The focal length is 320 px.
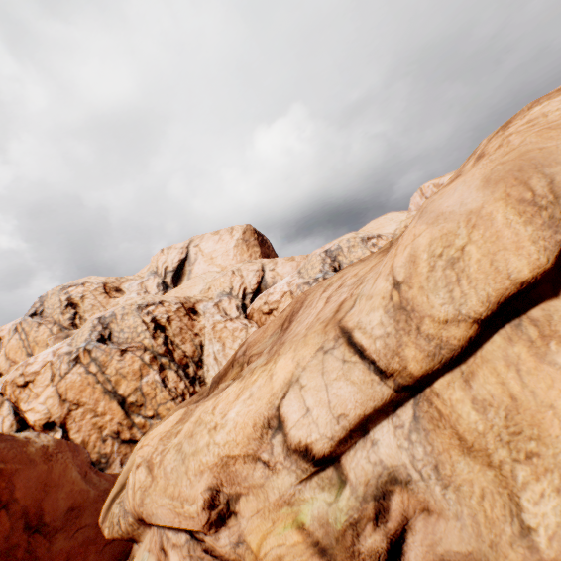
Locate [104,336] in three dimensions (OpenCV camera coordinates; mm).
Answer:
(-18913, 6070, 33093)

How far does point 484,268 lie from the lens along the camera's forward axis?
18.7ft

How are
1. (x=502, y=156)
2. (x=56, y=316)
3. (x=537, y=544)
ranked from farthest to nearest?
(x=56, y=316), (x=502, y=156), (x=537, y=544)

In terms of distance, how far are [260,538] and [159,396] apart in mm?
28172

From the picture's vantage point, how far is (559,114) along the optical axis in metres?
6.36

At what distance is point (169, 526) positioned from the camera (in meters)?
7.29

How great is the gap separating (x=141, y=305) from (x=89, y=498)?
25024 mm

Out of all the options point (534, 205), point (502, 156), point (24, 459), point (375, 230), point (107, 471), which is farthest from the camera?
point (375, 230)

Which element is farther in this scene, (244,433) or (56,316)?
(56,316)

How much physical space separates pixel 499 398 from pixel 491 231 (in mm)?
2852

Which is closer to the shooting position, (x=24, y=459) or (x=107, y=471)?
(x=24, y=459)

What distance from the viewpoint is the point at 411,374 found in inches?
235

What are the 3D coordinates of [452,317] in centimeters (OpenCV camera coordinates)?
(306, 68, 578)

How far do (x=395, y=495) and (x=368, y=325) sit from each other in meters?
3.17

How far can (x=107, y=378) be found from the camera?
30.8 metres

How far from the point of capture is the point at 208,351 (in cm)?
3690

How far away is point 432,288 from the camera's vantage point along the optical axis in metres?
6.07

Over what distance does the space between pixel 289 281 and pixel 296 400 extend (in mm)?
36158

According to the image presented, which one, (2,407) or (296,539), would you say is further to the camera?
(2,407)

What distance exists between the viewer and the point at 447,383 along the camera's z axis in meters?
5.89

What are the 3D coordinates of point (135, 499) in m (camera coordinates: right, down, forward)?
(-3.41, 5.14, 7.15)

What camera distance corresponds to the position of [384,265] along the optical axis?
25.9 ft

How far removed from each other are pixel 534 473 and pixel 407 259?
4064 mm
